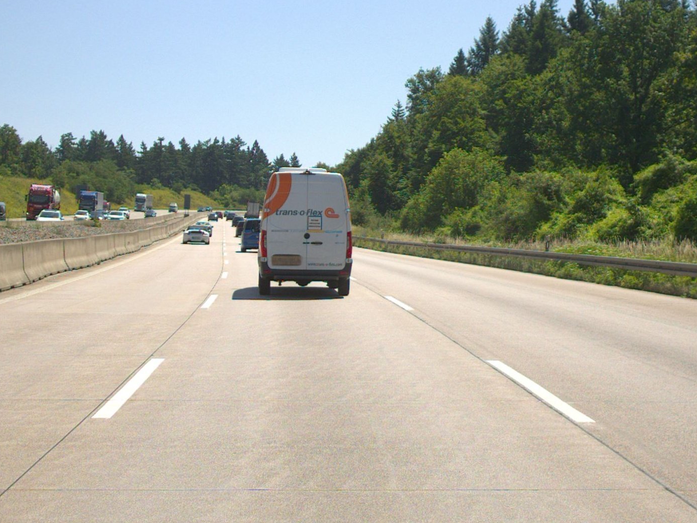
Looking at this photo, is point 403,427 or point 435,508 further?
point 403,427

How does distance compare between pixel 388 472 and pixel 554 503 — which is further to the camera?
pixel 388 472

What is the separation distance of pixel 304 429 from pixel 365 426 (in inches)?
20.0

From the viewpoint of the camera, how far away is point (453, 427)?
1301 centimetres

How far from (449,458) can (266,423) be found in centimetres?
231

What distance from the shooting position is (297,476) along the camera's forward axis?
1060cm

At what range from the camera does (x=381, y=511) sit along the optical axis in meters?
9.22

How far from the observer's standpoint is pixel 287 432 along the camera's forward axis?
500 inches

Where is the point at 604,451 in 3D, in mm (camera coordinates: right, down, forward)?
(1737, 1279, 11662)

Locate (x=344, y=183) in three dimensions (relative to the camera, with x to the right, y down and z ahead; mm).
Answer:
(-73, -1567, 34642)

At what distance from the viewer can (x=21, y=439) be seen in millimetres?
12169

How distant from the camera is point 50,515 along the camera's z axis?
9.06m

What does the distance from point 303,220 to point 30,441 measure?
74.1 ft

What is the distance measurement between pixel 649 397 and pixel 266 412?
12.2ft

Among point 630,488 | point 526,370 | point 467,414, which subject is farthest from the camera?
point 526,370

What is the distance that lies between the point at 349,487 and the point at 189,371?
786cm

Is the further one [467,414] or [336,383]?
[336,383]

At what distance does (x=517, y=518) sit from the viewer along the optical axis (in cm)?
910

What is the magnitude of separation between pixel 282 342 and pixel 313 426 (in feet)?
30.3

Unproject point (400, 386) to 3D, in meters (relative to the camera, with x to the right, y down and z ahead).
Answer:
(0.49, 1.19, 16.42)

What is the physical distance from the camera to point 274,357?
1956 centimetres

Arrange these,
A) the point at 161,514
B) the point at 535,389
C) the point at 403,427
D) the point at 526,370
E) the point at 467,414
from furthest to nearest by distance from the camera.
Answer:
the point at 526,370
the point at 535,389
the point at 467,414
the point at 403,427
the point at 161,514

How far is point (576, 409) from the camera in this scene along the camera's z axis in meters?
14.8
